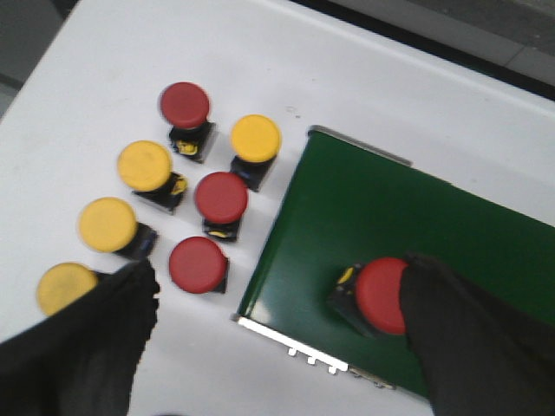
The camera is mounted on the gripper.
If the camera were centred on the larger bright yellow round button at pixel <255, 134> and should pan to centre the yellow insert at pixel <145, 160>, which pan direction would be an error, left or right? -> right
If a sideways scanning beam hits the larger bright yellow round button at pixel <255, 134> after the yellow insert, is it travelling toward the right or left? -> right
